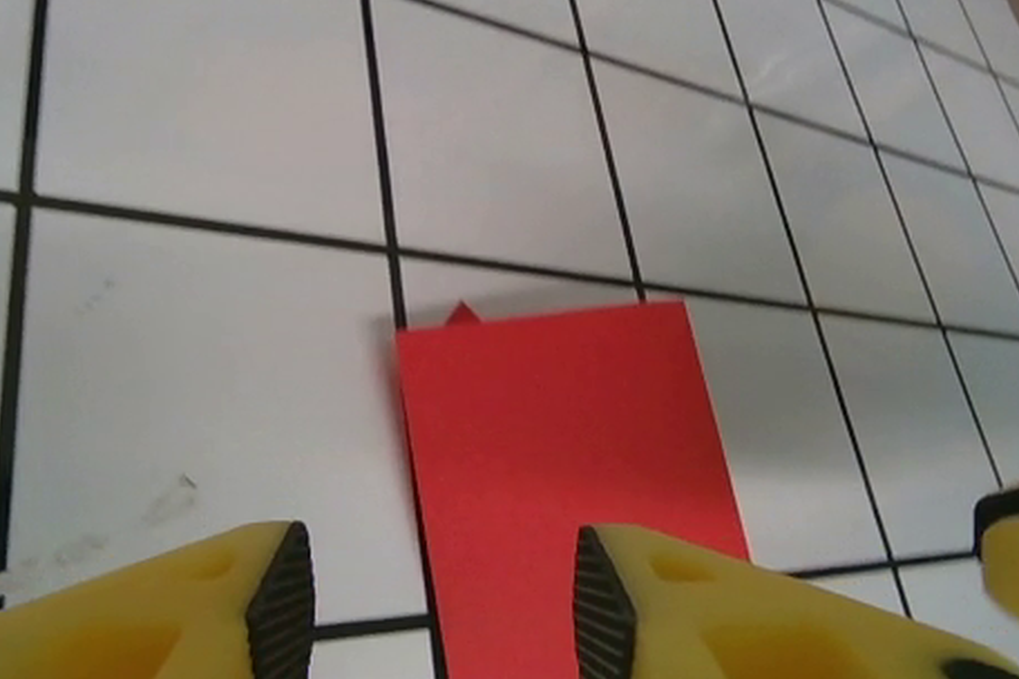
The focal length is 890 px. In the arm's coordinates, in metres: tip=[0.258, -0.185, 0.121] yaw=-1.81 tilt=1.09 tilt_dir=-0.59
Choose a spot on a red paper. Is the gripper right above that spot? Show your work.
Red paper: pixel (553, 425)
Going straight down, the gripper lands at: (126, 649)
Gap right in the image ≈ 0.110 m
Gap up in the image ≈ 0.065 m
Image right, in the arm's axes = (cos(yaw), sin(yaw)) = (cos(-1.81), sin(-1.81)) = (-0.237, -0.972)
Image up, in the arm's axes = (-sin(yaw), cos(yaw)) = (0.972, -0.237)
Move = gap right × image right + gap up × image up = 0.110 × (-0.237, -0.972) + 0.065 × (0.972, -0.237) = (0.037, -0.122) m
New position = tip + move = (0.258, -0.185) + (0.037, -0.122) = (0.295, -0.307) m
Length of the move = √(0.037² + (-0.122)²) = 0.127 m
Lined up (within 0.02 m)? 0.127 ≥ 0.02, so no
